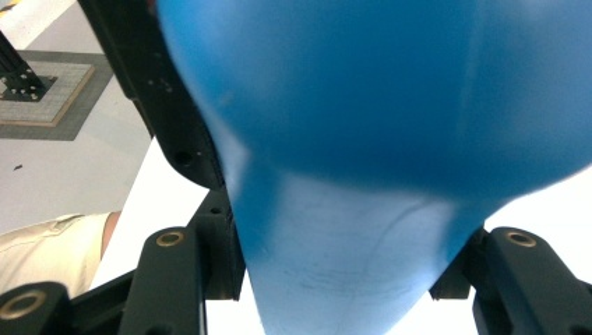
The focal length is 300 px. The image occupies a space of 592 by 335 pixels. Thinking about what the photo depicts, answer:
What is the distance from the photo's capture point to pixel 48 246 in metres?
0.273

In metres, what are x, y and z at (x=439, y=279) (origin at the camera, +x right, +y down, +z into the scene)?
(0.039, 0.031, 0.083)

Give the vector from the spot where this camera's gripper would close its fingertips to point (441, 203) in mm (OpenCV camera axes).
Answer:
(17, 0, -60)

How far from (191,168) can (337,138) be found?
0.128ft

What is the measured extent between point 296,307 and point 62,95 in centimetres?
181.1

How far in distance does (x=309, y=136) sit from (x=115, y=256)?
30.0 cm

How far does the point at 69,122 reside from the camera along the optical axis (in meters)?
1.389

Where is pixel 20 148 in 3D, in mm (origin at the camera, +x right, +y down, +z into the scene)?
(-1148, -76, 1259)

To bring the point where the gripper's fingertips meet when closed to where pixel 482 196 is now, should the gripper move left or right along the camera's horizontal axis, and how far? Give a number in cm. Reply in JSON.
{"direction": "right", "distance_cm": 2.3}

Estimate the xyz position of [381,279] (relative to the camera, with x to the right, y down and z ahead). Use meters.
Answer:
(0.019, 0.025, 0.067)

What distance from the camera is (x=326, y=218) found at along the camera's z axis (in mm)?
49

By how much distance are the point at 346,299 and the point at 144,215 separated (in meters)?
0.282

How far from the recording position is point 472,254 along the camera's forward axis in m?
0.078

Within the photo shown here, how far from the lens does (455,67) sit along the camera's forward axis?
0.135ft

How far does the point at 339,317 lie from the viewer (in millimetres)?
83

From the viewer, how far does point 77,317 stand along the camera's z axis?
62mm

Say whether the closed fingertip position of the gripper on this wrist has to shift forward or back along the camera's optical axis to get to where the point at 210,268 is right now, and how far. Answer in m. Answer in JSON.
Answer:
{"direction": "back", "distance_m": 0.034}

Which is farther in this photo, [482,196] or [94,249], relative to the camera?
[94,249]

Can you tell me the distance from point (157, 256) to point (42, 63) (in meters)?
2.061

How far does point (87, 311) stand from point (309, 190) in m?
0.057

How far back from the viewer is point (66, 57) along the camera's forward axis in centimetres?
163.4

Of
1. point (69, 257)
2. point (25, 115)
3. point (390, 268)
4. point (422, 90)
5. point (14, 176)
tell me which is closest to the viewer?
point (422, 90)

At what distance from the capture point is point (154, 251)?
0.066 m

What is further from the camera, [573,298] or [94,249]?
[94,249]

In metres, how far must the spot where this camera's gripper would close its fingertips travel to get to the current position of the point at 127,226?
0.254

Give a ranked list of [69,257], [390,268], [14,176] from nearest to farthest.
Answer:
[390,268]
[69,257]
[14,176]

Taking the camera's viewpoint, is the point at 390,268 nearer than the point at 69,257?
Yes
